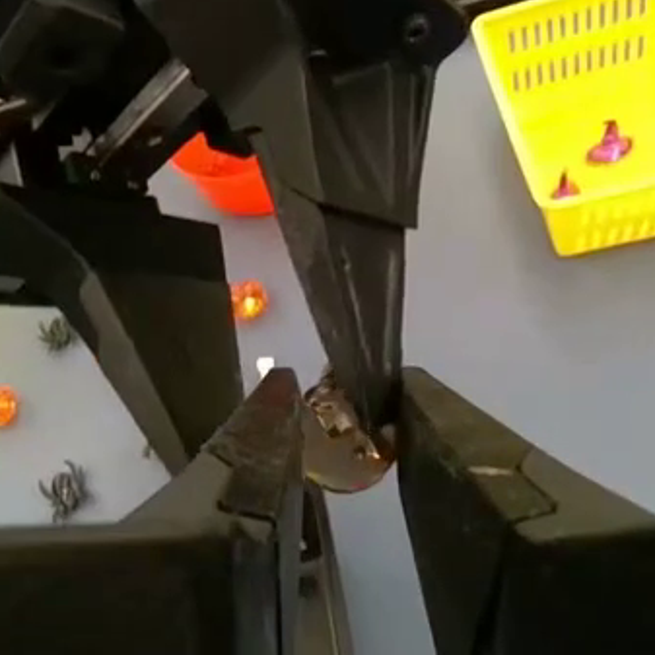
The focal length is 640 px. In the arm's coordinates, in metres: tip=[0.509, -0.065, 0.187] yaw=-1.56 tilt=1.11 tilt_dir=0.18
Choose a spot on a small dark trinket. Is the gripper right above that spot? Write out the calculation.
Small dark trinket: pixel (67, 496)
Going straight down, the gripper lands at: (345, 413)
Error right in the image ≈ -0.191 m
Error up in the image ≈ 0.088 m (measured in the arm's xy plane; from this camera angle, the point appears below the landing spot)
Image right, in the arm's axes = (cos(yaw), sin(yaw)) = (cos(-1.56), sin(-1.56)) = (0.011, -1.000)
Image up, in the arm's axes = (-sin(yaw), cos(yaw)) = (1.000, 0.011)
Move = error right × image right + error up × image up = -0.191 × (0.011, -1.000) + 0.088 × (1.000, 0.011) = (0.086, 0.192) m
Target = tip + move = (0.509, -0.065) + (0.086, 0.192) = (0.595, 0.127) m
Distance to move = √(0.086² + 0.192²) = 0.210 m
Lined up (within 0.02 m)? 0.210 ≥ 0.02, so no
